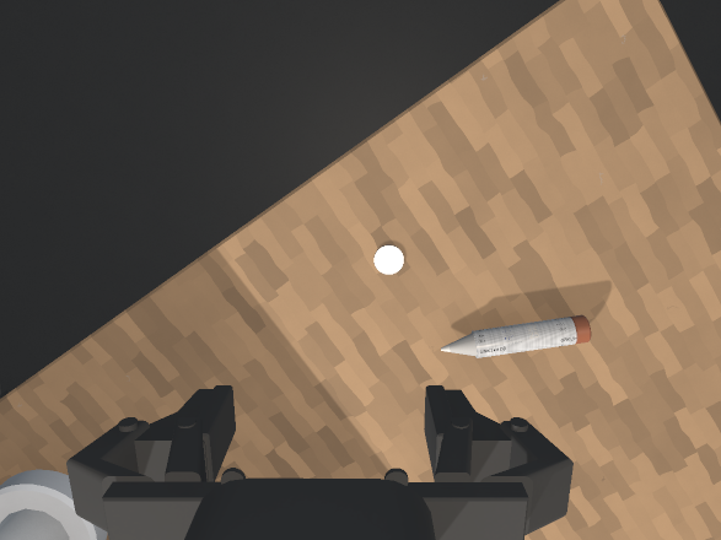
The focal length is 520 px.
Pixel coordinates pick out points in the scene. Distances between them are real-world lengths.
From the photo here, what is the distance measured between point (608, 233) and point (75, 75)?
3.476 feet

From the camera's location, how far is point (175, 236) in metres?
1.11

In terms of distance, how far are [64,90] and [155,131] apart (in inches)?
7.46

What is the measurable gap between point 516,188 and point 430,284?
0.08 metres

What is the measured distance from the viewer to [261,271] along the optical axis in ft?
1.15

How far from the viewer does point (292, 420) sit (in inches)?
14.87

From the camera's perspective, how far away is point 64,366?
370 millimetres

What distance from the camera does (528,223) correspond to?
0.34 meters

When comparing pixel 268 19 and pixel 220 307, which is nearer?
pixel 220 307

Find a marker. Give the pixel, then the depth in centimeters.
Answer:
[522,338], 34.1 centimeters

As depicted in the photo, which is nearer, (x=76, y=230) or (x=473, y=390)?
(x=473, y=390)

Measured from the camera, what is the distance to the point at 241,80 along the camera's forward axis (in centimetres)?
102.9

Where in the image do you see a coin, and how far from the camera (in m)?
(388,259), 0.345 m

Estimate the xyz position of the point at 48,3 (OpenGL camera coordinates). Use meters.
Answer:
(-0.591, 0.506, -1.001)

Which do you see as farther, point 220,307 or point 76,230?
point 76,230

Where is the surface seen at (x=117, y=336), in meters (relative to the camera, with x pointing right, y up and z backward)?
(-0.169, -0.047, -0.364)

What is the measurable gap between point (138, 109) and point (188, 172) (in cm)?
15.2

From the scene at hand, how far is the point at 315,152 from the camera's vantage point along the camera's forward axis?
1.06 m

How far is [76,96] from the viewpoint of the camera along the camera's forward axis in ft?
3.42
